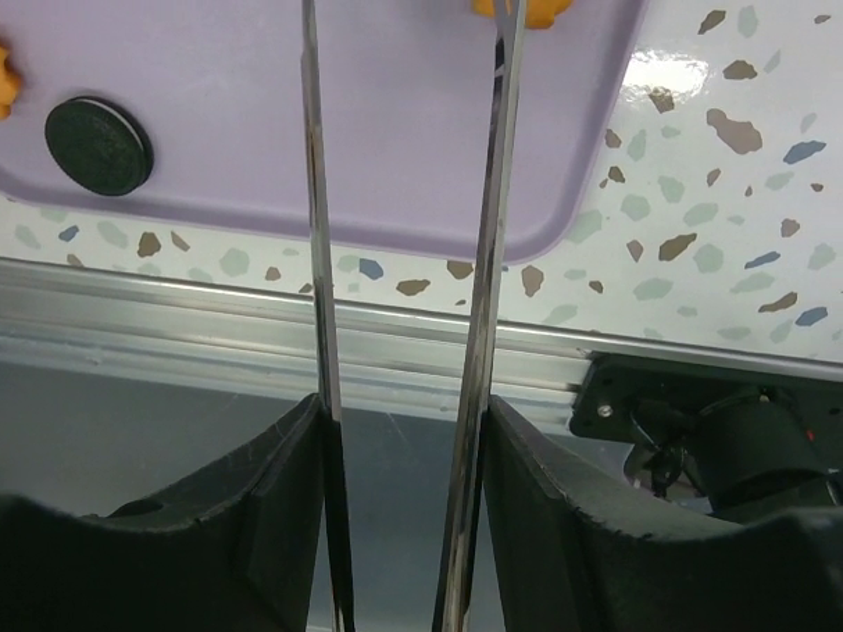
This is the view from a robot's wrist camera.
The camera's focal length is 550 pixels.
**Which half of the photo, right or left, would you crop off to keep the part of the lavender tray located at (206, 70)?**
right

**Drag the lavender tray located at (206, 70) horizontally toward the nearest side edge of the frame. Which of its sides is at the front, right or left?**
left

